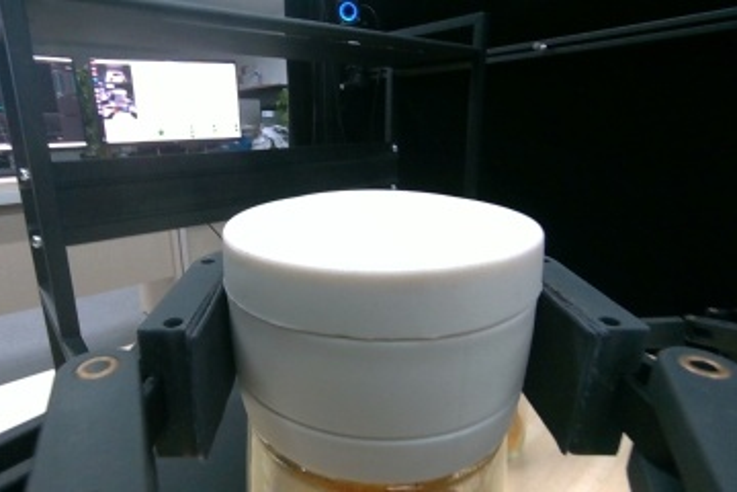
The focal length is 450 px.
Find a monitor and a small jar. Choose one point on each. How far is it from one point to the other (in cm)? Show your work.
Monitor: pixel (168, 101), depth ~ 179.6 cm
Small jar: pixel (381, 281), depth ~ 6.3 cm
Offset across the image ~ 90.3 cm
Depth offset = 179.6 - 6.3 = 173.3 cm
Distance = sqrt(offset across the image**2 + depth offset**2) = sqrt(90.3**2 + 173.3**2) = 195.4 cm
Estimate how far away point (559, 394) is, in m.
0.081
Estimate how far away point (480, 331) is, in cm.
6.8
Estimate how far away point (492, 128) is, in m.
1.113
